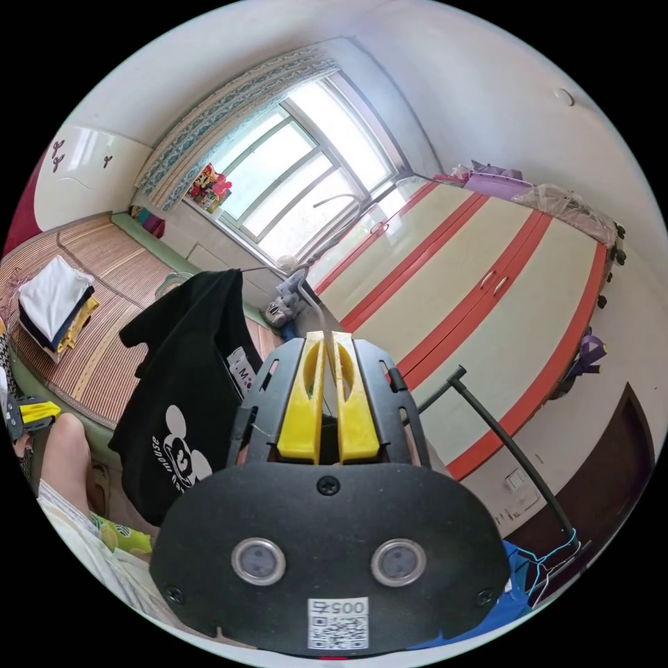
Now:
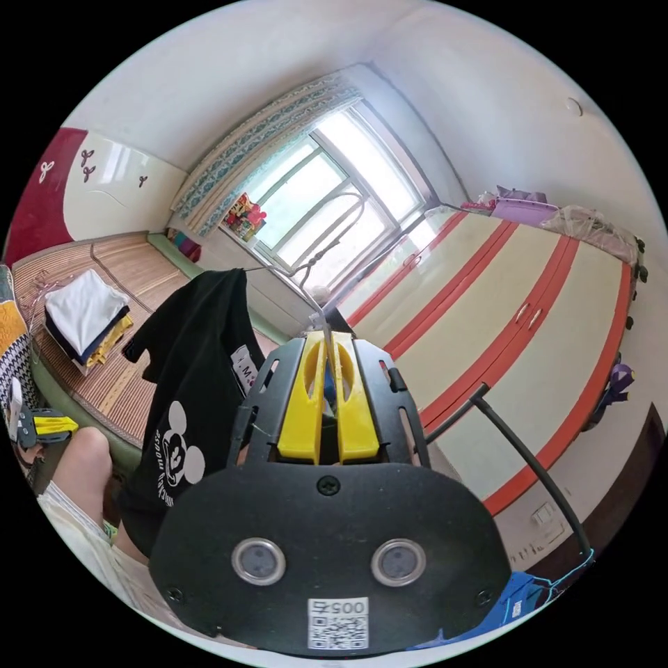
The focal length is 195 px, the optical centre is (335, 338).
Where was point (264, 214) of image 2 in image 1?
[230, 184]
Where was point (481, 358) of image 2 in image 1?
[445, 321]
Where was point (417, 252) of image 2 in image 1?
[385, 220]
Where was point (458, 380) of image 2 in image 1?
[422, 343]
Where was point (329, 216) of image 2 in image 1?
[297, 184]
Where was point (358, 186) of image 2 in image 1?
[328, 154]
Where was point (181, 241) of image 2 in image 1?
[145, 217]
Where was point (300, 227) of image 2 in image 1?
[267, 196]
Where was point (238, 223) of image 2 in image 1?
[202, 195]
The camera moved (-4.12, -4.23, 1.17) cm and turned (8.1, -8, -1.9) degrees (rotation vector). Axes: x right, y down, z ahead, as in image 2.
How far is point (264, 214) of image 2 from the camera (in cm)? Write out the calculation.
Match in image 1: (230, 184)
Lens distortion: too large to triangulate
Depth by eye: about 199.3 cm
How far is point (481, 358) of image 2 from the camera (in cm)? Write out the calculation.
Match in image 1: (445, 321)
Lens distortion: too large to triangulate
Depth by eye: about 79.9 cm
